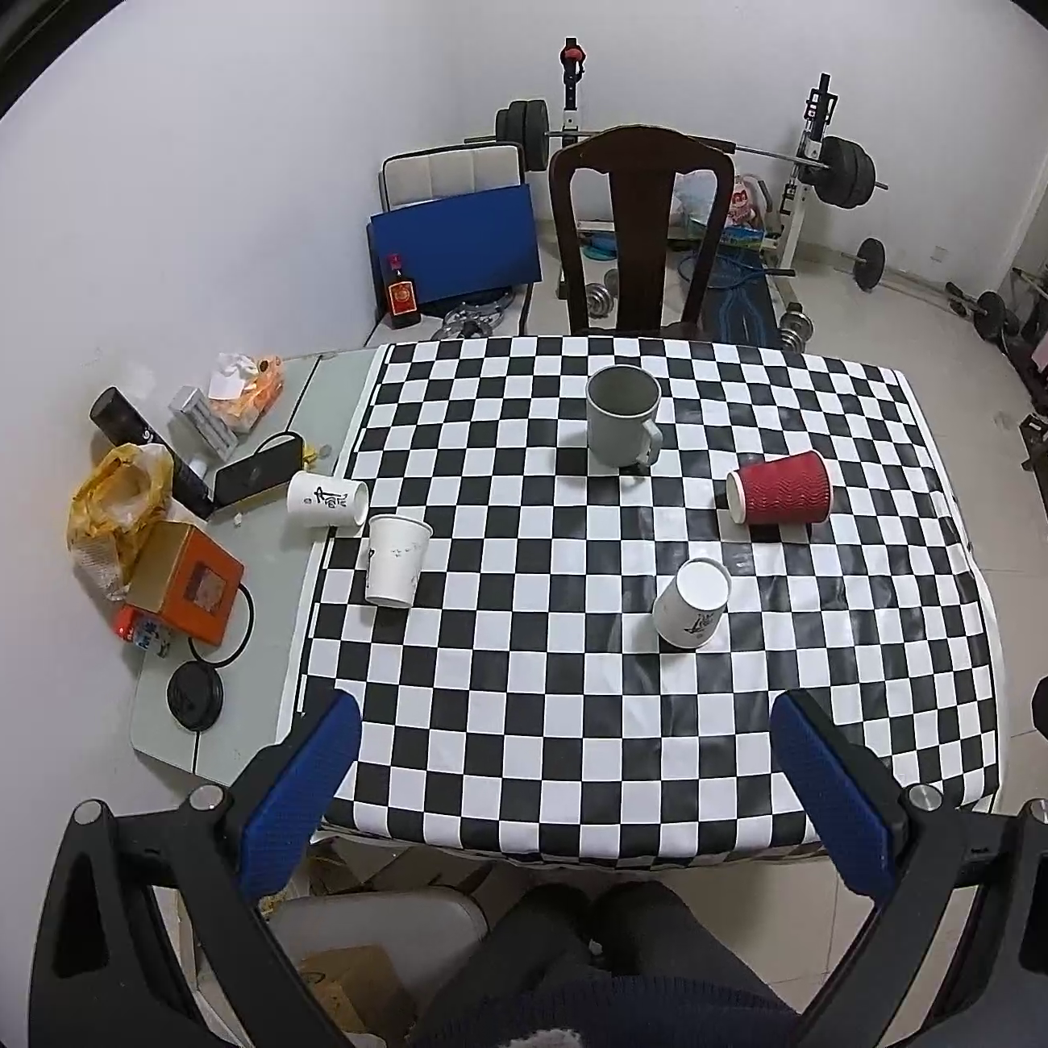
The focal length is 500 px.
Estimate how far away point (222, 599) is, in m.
0.529
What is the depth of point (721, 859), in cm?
44.2
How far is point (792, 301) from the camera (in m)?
1.868
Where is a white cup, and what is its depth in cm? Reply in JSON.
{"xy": [400, 540], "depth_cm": 51.0}
